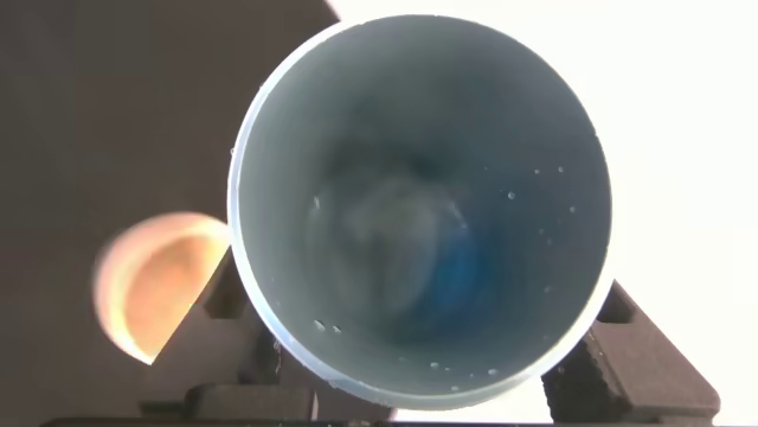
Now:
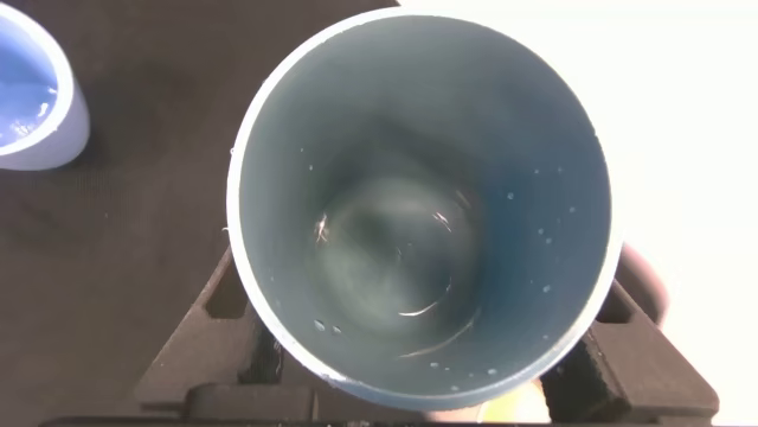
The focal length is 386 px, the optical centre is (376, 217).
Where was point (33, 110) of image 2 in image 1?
out of view
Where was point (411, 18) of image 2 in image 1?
moved
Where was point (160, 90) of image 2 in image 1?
out of view
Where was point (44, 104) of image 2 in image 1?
out of view
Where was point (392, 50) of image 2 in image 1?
moved
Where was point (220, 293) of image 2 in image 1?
on the gripper
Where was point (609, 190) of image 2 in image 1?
on the gripper
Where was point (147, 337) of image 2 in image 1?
out of view
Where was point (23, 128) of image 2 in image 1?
out of view
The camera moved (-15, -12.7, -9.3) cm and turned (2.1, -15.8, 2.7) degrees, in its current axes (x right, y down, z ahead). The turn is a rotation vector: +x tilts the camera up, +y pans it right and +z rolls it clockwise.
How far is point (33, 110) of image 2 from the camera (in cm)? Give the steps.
Same point in image 1: out of view, so can't triangulate
Estimated depth ~ 26.5 cm
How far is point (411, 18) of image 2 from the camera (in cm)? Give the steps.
Same point in image 1: it moved, so can't triangulate
Estimated depth ~ 8.2 cm
